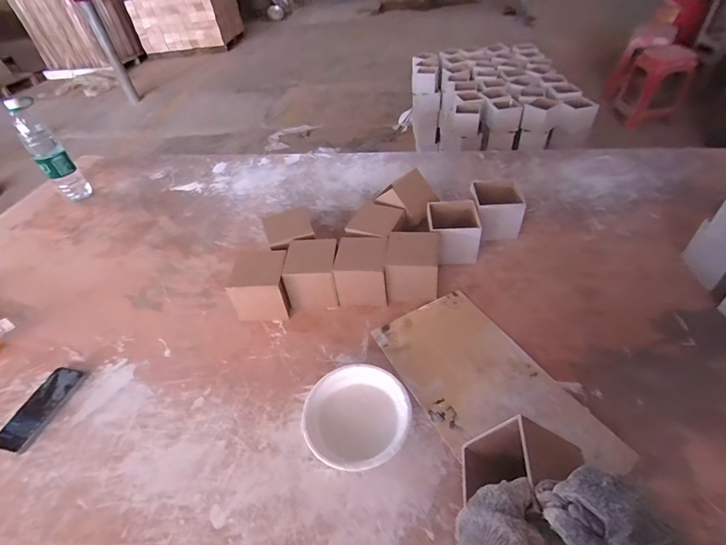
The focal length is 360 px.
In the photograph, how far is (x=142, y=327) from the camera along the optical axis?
0.82 m

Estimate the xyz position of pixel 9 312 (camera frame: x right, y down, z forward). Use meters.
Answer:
(-0.865, 0.098, 0.887)

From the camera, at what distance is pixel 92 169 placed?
4.548ft

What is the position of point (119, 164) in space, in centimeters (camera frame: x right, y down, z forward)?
(-92.8, -41.1, 138.3)

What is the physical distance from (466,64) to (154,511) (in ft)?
8.00

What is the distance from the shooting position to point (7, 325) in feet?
2.69

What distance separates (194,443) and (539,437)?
0.55 meters

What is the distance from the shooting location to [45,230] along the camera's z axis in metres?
1.13

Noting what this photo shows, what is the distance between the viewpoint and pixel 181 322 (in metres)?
0.83

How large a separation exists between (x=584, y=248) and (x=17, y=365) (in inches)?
51.37

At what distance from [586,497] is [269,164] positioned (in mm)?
1248

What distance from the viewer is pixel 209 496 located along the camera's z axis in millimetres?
562

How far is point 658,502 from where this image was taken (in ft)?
1.65

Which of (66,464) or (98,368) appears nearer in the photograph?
(66,464)

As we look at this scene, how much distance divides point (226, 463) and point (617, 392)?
2.194ft

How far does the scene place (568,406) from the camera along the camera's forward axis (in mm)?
606

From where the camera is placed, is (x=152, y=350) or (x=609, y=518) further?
(x=152, y=350)

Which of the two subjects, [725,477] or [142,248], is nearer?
[725,477]

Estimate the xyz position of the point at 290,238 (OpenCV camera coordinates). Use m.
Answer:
(-0.169, -0.080, 0.849)

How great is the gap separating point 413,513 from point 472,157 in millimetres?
1071

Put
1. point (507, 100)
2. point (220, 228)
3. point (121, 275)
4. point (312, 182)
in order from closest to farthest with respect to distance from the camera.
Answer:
point (121, 275) → point (220, 228) → point (312, 182) → point (507, 100)

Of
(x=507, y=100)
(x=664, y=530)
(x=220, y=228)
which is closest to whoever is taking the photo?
(x=664, y=530)

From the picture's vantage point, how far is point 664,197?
92.7 cm
